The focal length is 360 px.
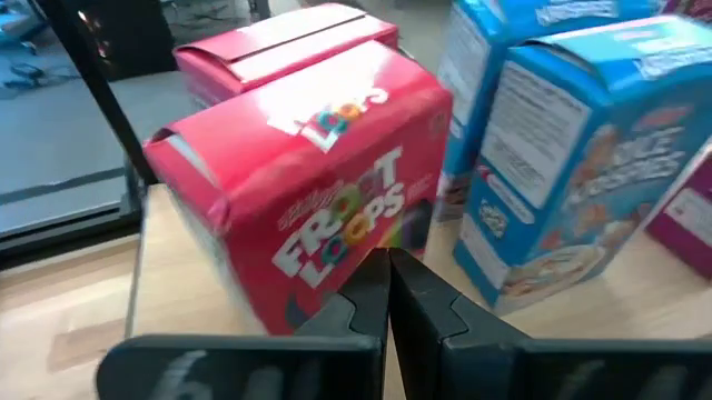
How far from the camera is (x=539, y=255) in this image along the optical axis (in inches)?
6.11

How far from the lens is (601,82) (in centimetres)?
10.6

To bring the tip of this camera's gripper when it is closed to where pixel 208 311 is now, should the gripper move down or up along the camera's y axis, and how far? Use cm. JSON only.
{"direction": "down", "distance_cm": 3.7}

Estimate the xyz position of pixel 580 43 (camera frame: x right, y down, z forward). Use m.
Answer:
(0.072, -0.051, 0.115)

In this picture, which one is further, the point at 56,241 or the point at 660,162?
the point at 56,241

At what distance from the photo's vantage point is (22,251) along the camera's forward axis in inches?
9.95

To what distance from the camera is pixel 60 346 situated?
21.4 cm

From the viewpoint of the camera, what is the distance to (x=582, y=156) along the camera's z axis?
0.116 metres

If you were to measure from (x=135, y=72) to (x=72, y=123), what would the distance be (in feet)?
1.659

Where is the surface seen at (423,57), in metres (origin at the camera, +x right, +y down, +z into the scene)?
(0.432, -0.968, 2.384)

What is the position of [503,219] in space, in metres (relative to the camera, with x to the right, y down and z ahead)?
(0.064, 0.007, 0.158)

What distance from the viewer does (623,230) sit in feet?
0.553

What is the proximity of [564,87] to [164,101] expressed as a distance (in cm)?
239.1

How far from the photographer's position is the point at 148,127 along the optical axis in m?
1.935

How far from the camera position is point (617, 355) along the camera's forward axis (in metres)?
0.035

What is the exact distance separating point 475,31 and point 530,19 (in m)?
0.022

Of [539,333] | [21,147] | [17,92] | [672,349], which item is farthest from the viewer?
[17,92]

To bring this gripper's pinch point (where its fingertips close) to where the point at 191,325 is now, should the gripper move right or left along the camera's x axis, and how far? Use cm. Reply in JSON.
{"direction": "left", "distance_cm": 9.3}

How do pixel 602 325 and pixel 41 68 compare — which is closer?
pixel 602 325

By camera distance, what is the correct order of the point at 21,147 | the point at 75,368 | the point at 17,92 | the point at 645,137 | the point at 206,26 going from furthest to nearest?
the point at 206,26 > the point at 17,92 > the point at 21,147 > the point at 75,368 > the point at 645,137

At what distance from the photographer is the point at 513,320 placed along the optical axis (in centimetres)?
18.5

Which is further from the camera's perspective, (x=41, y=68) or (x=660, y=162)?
(x=41, y=68)

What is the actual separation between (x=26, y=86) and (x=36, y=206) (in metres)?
1.196

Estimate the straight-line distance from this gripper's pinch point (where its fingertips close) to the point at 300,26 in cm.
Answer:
9.8

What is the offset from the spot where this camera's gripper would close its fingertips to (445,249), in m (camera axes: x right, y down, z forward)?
(0.041, 0.008, 0.103)

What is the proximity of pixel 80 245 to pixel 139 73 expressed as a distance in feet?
8.219

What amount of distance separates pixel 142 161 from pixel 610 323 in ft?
0.984
